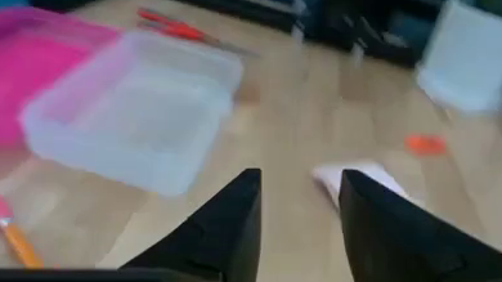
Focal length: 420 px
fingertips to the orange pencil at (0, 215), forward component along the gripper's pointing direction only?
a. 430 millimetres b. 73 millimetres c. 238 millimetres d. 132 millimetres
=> d
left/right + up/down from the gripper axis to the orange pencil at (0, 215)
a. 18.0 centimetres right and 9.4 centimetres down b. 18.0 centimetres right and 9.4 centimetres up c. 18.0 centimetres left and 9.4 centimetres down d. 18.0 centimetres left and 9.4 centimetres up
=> c
